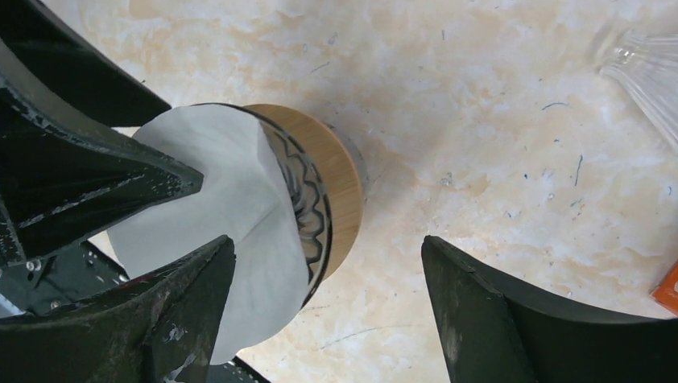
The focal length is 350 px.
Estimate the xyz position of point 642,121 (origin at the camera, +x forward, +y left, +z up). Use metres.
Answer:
(0.262, -0.231, 0.053)

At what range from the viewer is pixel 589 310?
2.81 inches

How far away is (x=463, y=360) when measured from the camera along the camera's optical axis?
0.103 meters

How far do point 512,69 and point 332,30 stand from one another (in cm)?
15.0

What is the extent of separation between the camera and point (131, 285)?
3.60 inches

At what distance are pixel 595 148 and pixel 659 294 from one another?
0.124 metres

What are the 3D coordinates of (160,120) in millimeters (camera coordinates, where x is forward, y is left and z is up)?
(153, 79, 31)

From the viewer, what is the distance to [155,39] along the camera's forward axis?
1.077ft

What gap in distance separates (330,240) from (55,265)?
0.388 meters

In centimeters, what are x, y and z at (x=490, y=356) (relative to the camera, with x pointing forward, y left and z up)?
(8.6, -3.8, -4.1)

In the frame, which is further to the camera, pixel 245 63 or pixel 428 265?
pixel 245 63

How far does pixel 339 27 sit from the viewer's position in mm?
295

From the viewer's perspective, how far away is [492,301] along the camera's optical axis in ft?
0.278

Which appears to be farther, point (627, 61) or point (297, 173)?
point (627, 61)

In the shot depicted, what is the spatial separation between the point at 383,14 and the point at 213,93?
0.168 m

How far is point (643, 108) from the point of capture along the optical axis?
0.855 feet

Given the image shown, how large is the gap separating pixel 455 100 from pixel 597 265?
0.178 meters

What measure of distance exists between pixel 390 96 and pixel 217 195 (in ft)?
0.597

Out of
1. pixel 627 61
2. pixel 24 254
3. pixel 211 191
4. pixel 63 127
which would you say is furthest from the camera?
pixel 627 61

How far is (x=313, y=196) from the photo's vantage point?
150mm

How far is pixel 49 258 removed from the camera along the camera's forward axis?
0.374 meters

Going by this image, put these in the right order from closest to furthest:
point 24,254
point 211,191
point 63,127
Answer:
point 63,127 < point 24,254 < point 211,191
